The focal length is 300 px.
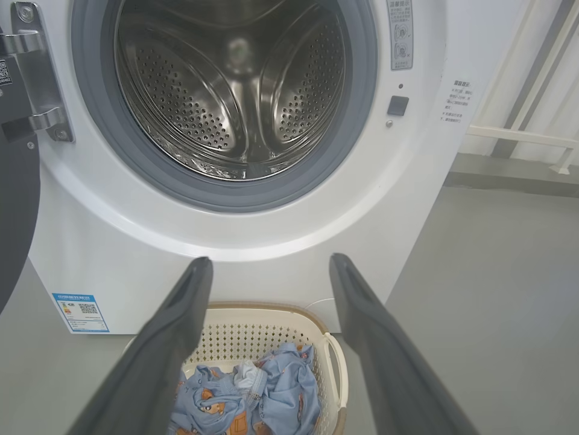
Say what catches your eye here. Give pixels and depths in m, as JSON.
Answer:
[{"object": "basket", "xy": [243, 344], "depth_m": 0.523}, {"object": "washing machine door", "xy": [8, 199], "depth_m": 0.267}]

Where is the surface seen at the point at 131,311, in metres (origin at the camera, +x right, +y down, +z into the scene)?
(-0.260, 0.154, 0.488)

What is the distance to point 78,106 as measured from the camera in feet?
0.996

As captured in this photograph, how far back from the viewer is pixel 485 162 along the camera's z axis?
133.1 centimetres

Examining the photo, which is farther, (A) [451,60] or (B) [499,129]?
(B) [499,129]

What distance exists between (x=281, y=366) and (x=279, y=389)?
30 millimetres

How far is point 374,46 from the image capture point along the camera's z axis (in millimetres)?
316

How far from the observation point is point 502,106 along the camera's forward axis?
3.904 feet

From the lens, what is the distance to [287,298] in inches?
20.41

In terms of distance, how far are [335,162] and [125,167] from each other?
26.1cm

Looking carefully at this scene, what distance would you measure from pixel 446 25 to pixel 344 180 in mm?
202

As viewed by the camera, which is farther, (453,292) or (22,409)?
(453,292)

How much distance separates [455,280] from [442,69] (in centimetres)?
61.8

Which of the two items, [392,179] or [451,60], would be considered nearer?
[451,60]

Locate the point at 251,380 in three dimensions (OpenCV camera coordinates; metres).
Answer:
(-0.051, 0.220, 0.408)

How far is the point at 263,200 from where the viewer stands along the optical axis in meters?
0.413

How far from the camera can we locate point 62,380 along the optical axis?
0.472m

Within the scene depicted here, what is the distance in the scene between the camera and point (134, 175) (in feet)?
1.193
